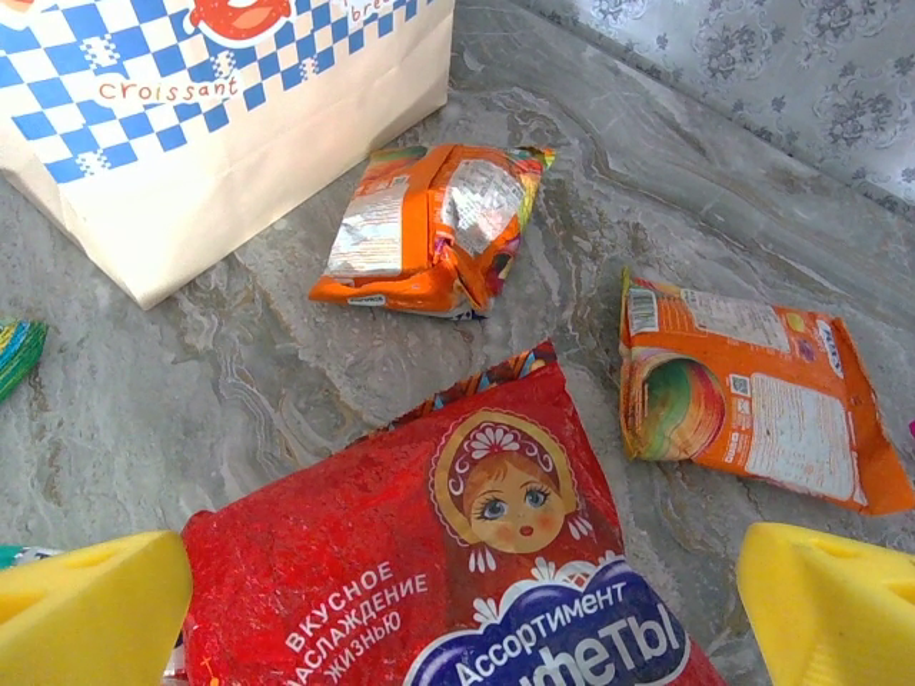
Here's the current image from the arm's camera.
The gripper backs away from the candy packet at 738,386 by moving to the left.
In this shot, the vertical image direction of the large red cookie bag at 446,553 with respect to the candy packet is down.
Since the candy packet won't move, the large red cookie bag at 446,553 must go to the right in the image to meet it.
